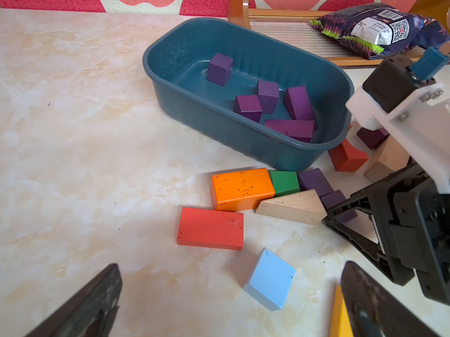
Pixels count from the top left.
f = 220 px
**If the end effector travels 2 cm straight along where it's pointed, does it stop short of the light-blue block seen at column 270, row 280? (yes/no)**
yes

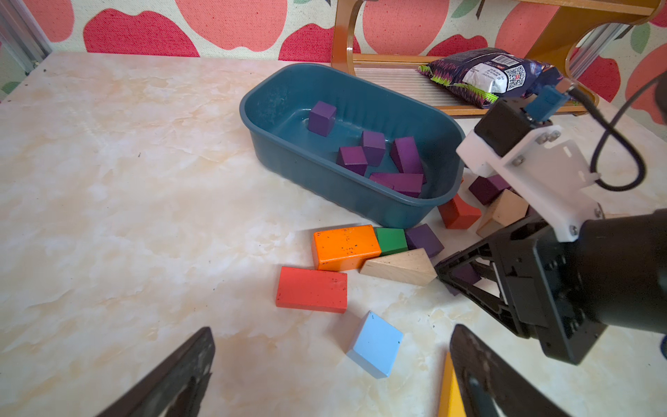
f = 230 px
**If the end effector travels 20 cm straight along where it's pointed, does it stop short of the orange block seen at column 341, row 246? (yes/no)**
no

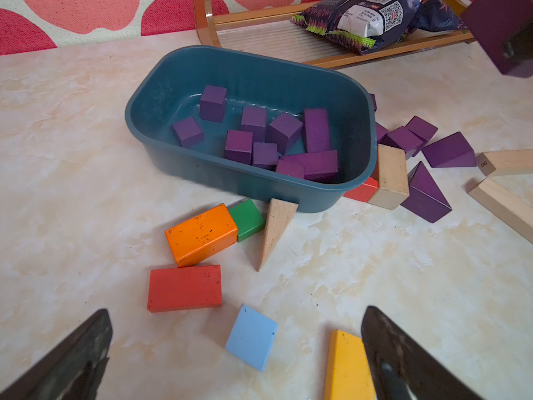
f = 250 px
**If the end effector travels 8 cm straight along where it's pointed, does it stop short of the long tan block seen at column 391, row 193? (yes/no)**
yes

